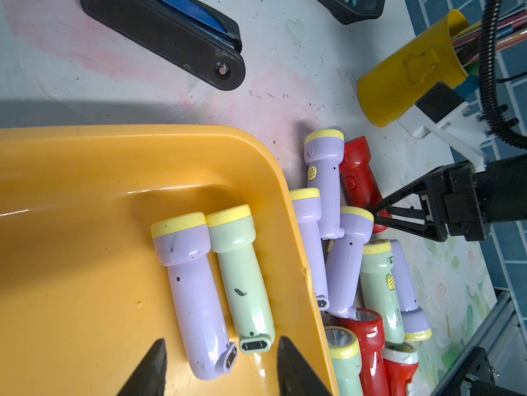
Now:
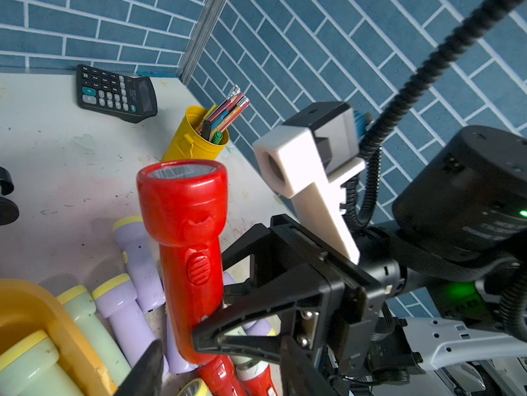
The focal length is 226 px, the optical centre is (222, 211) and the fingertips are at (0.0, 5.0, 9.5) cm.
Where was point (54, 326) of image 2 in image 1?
[269, 207]
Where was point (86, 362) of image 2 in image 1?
[293, 254]
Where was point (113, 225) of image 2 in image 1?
[309, 135]
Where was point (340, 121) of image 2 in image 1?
out of view
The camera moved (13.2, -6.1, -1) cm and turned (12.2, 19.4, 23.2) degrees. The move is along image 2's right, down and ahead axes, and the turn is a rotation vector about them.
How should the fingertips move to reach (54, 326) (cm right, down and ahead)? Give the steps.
Same point in image 1: (269, 207)
Lens distortion: small
Without the rotation = (269, 207) rotated by (-12.2, -19.4, -23.2) degrees = (198, 252)
Shift in x = 198 - 54 = 144 px
Pixels from centre = 198 - 222 = -24 px
Depth = (focal length × move right - pixels from centre × move ahead) / shift = (226 × 13.2 - (-24) × (-1)) / 144 = (2983.2 - 24) / 144 = 2959.2 / 144 = 20.5 cm
Right of the camera ≈ -15.2 cm
Down from the camera ≈ 9.7 cm
From the fingertips = (right, down, depth) - fingertips = (-15.2, 9.7, 20.5) - (0.0, 5.0, 9.5) = (-15.2, 4.7, 11.0) cm
Would closing now pinch that exact spot? no
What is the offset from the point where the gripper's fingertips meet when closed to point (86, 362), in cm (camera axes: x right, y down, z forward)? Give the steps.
Same point in image 1: (293, 254)
Lens distortion: small
Without the rotation = (293, 254) rotated by (-12.2, -19.4, -23.2) degrees = (238, 285)
Shift in x = 238 - 86 = 152 px
Pixels from centre = 238 - 222 = 16 px
Depth = (focal length × move right - pixels from centre × move ahead) / shift = (226 × 13.2 - 16 × (-1)) / 152 = (2983.2 - (-16)) / 152 = 2999.2 / 152 = 19.7 cm
Right of the camera ≈ -11.9 cm
Down from the camera ≈ 12.2 cm
From the fingertips = (right, down, depth) - fingertips = (-11.9, 12.2, 19.7) - (0.0, 5.0, 9.5) = (-11.9, 7.2, 10.2) cm
Would closing now pinch that exact spot? no
